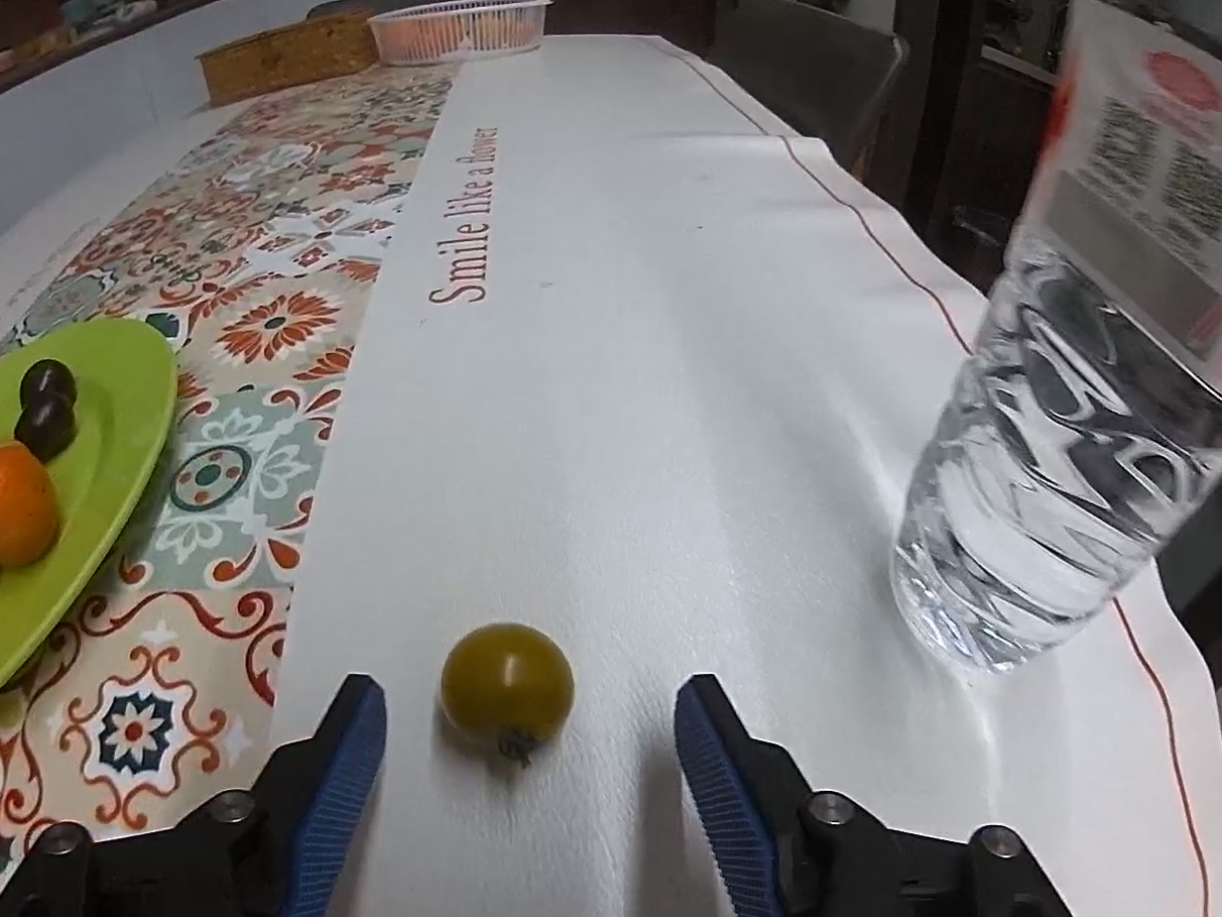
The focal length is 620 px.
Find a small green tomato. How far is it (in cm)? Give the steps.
Location: (507, 682)
Opposite edges: (446, 660), (569, 713)
Size in pixels = √((569 − 446)² + (713 − 660)²) = 134 px
Actual size ≈ 2.7 cm
Depth = focal length × actual size ÷ size in pixels = 620 × 2.7 ÷ 134 = 12.5 cm
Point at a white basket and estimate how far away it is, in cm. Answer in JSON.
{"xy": [462, 31], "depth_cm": 61.6}
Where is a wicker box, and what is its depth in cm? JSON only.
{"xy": [290, 62], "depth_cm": 65.6}
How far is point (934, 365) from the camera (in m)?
0.21
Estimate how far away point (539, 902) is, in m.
0.11
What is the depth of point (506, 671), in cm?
11.9
